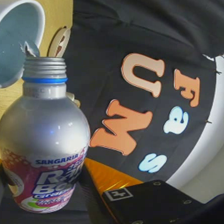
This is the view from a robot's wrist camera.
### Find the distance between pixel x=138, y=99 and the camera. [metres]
0.92

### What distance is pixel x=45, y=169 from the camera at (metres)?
0.09

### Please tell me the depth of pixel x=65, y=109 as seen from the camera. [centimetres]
10

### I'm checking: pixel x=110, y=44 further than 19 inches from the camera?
Yes

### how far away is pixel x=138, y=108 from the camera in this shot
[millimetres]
926

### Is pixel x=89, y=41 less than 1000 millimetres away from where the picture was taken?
Yes

